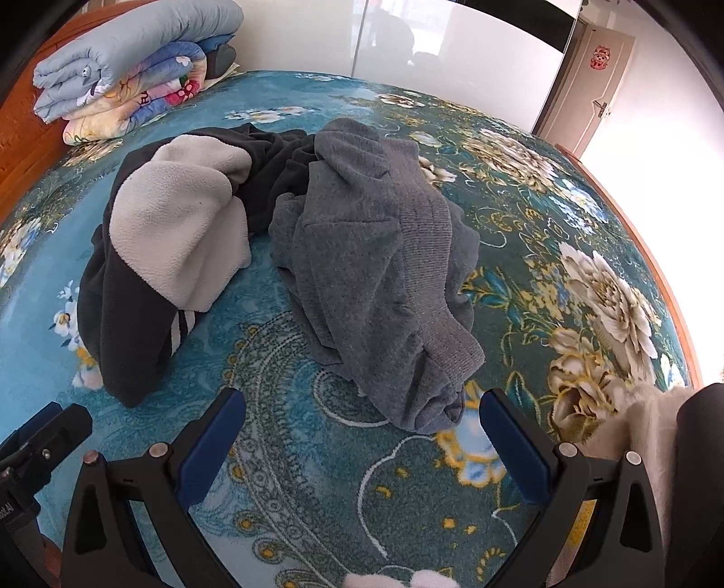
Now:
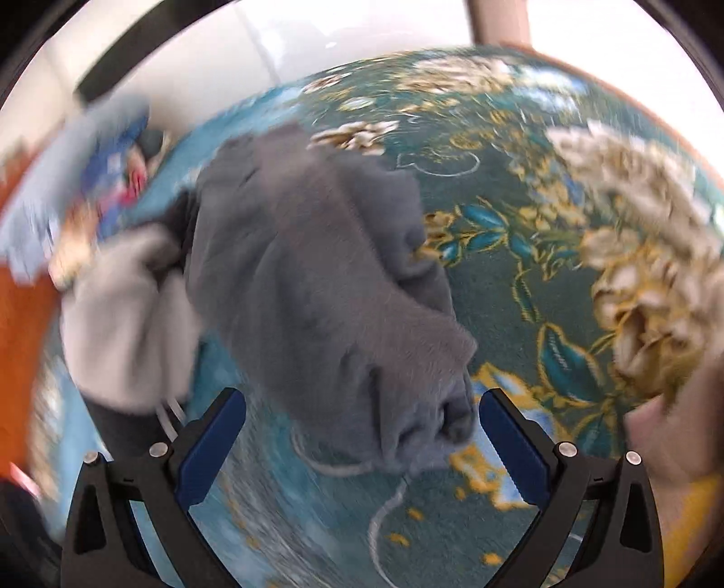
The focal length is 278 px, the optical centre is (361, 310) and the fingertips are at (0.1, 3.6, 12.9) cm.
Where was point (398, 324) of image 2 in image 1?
[445, 327]
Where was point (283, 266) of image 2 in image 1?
[396, 251]
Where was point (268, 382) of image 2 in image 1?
[342, 328]
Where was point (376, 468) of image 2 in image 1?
[389, 425]
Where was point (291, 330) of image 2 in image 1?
[381, 300]
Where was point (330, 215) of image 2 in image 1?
[435, 236]
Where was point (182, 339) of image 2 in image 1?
[227, 259]
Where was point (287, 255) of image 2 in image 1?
[402, 249]
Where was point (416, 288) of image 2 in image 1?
[451, 310]
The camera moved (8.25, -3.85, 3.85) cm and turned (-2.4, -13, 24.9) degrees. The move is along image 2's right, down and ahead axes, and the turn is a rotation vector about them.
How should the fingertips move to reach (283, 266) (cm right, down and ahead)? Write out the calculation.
In image 1: (396, 251)
Lens distortion: small
With the camera's turn undone = (396, 251) rotated by (2.4, 13, -24.9) degrees = (429, 212)
Parallax in x = 429 - 283 = 146 px
Pixels from centre = 429 - 361 = 68 px
Depth = (focal length × move right - pixels from centre × move ahead) / parallax = (278 × 8.25 - 68 × 3.85) / 146 = (2293.5 - 261.8) / 146 = 2031.7 / 146 = 13.9 cm
Right of the camera ≈ -4.1 cm
Down from the camera ≈ -2.3 cm
From the fingertips = (right, down, depth) - fingertips = (-4.1, -2.3, 13.9) - (0.1, 3.6, 12.9) = (-4.2, -5.9, 1.0) cm
Between the fingers? no
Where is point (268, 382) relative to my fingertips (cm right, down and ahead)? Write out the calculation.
In image 1: (342, 328)
Lens distortion: small
With the camera's turn undone = (342, 328) rotated by (2.4, 13, -24.9) degrees = (410, 310)
Parallax in x = 410 - 268 = 142 px
Pixels from centre = 410 - 361 = 49 px
Depth = (focal length × move right - pixels from centre × move ahead) / parallax = (278 × 8.25 - 49 × 3.85) / 142 = (2293.5 - 188.65) / 142 = 2104.85 / 142 = 14.8 cm
Right of the camera ≈ -5.3 cm
Down from the camera ≈ 4.1 cm
From the fingertips = (right, down, depth) - fingertips = (-5.3, 4.1, 14.8) - (0.1, 3.6, 12.9) = (-5.4, 0.5, 1.9) cm
Between the fingers? no
